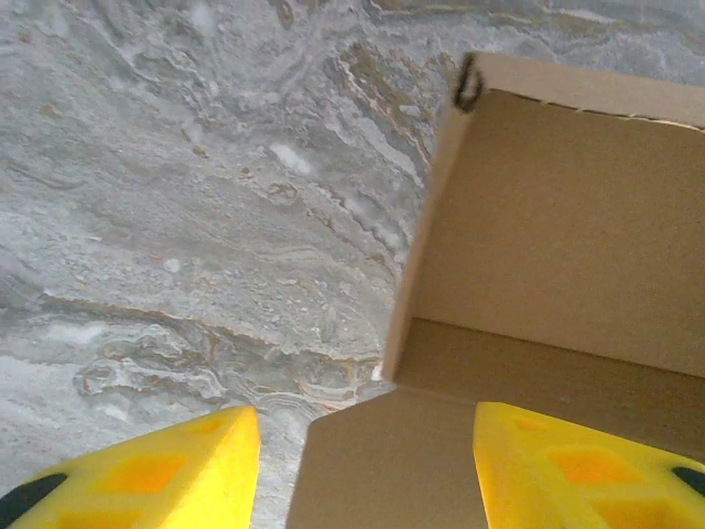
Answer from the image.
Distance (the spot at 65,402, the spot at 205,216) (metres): 0.17
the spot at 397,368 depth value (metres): 0.22
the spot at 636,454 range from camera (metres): 0.07
